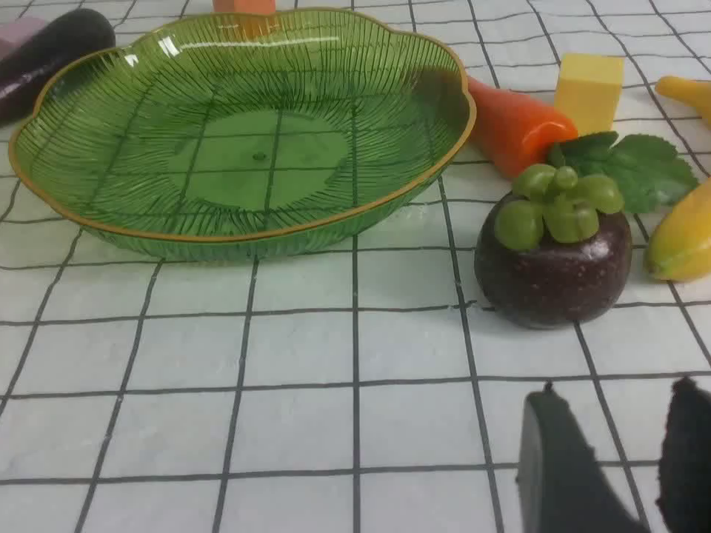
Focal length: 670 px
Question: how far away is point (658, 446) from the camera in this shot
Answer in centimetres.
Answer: Somewhere near 25.0cm.

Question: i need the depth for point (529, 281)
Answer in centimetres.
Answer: Looks like 26.8cm.

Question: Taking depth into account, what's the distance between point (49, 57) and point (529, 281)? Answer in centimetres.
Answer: It's about 36.9cm.

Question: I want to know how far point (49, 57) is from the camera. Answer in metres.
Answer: Close to 0.461m.

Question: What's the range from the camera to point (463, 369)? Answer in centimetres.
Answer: It's 28.1cm away.

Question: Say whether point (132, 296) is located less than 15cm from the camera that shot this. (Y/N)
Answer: N

